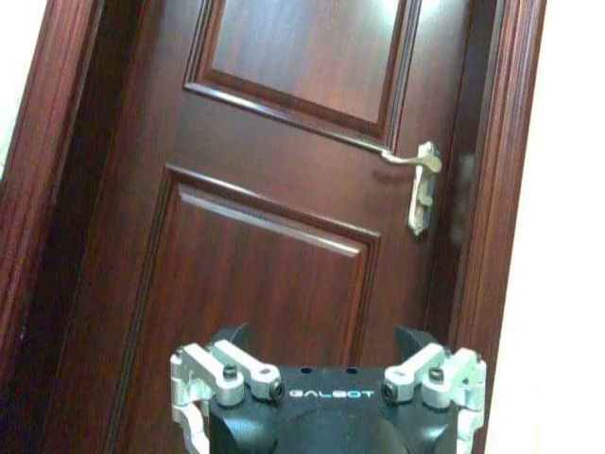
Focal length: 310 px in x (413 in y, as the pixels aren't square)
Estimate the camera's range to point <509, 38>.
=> 54.5 centimeters.
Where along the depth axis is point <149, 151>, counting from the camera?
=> 61.7 centimeters.
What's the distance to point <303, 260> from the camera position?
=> 61.9 centimeters.
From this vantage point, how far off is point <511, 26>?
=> 54.5 centimeters.
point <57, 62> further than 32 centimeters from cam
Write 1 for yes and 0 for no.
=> 1
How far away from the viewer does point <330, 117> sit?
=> 63.8 centimeters.
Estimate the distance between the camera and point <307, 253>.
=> 62.1 centimeters.
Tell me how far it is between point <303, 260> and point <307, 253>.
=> 1.4 centimeters.
